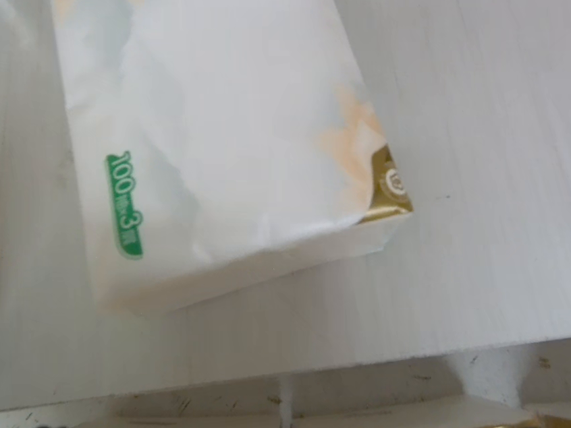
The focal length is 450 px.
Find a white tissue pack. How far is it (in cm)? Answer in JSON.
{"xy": [238, 174], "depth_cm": 11.9}
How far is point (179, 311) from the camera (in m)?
0.162
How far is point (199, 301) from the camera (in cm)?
16.3
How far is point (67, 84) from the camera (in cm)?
12.6
